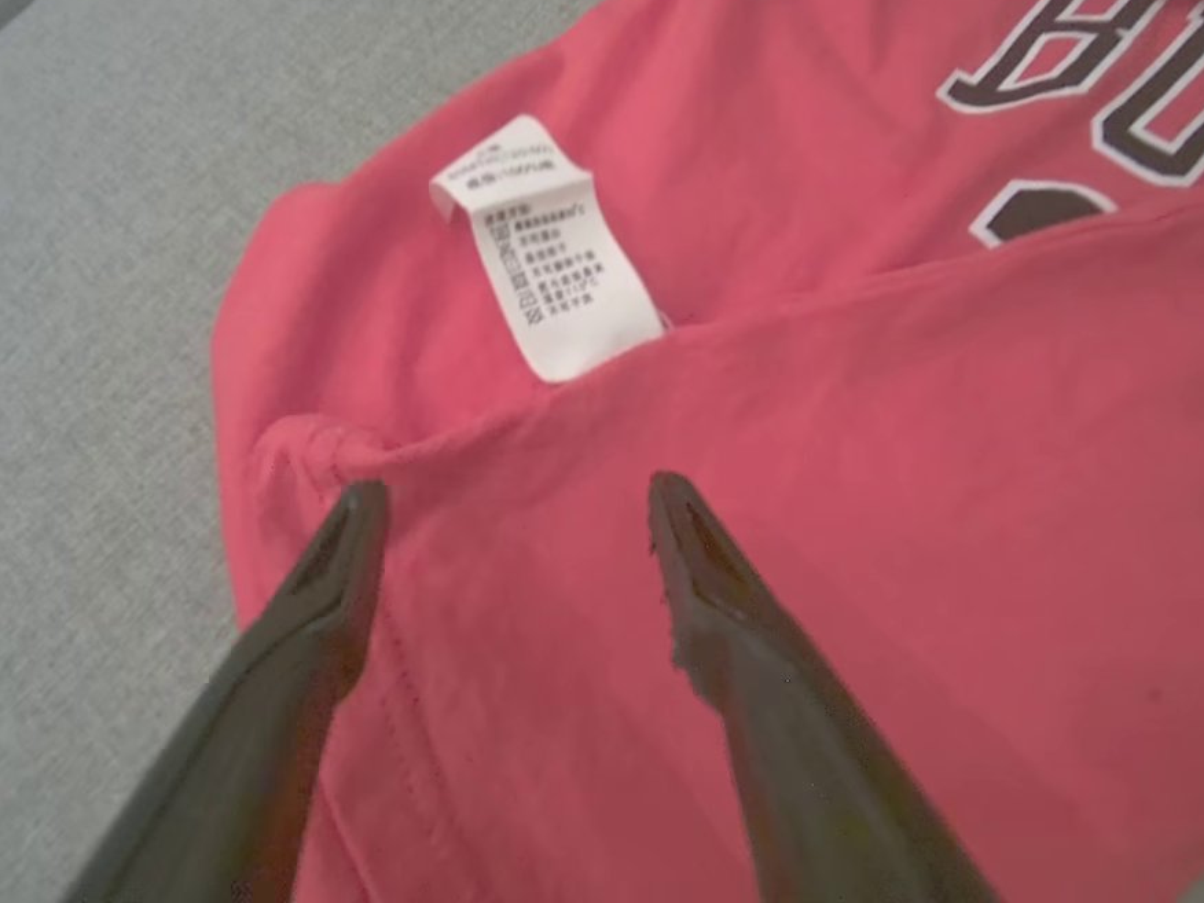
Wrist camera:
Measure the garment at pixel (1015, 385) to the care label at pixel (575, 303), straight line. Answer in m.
Approximately 0.085 metres.
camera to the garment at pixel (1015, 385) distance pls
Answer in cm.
It's about 12.4 centimetres away.
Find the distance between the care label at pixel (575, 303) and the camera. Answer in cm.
12.1 centimetres, roughly.
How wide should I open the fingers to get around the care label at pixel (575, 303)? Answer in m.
I'd say 0.024 metres.
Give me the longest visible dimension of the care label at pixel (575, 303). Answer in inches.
Probably 1.8 inches.
